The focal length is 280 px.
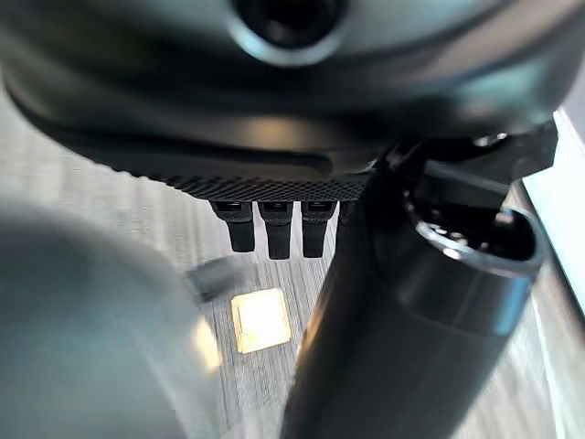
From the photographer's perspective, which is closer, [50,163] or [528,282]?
[528,282]

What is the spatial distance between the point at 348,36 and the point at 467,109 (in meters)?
0.02

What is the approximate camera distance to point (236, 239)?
17.2 centimetres

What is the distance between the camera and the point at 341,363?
2.65 inches

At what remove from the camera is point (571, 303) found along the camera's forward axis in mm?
894

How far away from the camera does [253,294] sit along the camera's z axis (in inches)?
22.62

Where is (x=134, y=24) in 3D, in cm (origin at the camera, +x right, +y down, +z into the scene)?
(-2.5, -3.0, 4.0)

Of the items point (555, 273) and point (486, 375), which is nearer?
point (486, 375)

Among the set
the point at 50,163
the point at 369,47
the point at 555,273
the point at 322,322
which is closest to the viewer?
the point at 369,47

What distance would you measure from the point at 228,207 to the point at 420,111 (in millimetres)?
103

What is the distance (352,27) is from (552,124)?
47 millimetres

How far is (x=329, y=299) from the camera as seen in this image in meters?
0.07

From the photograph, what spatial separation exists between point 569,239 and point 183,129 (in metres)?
1.26

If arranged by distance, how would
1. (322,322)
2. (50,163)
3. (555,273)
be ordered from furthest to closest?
(555,273)
(50,163)
(322,322)

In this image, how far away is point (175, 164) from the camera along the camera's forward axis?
0.211 feet

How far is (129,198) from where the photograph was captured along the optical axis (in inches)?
21.48

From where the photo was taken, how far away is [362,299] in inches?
2.43

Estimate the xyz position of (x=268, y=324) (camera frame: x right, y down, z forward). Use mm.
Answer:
(-78, 195, 574)

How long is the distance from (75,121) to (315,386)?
0.08 m

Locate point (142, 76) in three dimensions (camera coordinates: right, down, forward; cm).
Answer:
(-2.7, -2.5, 4.6)

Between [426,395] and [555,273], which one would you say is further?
[555,273]

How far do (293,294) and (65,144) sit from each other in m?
0.58

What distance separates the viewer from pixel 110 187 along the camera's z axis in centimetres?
53.7
